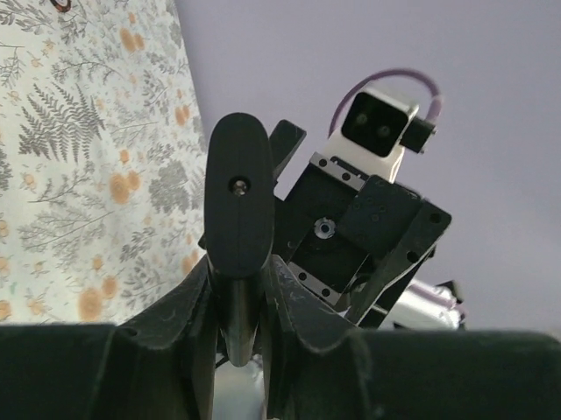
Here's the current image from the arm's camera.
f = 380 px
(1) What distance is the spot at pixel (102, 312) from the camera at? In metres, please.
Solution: 0.453 m
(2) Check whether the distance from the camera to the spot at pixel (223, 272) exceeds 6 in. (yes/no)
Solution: no
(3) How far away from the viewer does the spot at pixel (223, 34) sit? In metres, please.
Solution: 0.840 m
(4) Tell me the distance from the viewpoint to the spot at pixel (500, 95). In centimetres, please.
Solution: 76.7 cm
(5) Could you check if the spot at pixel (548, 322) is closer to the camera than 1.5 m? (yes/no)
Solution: yes
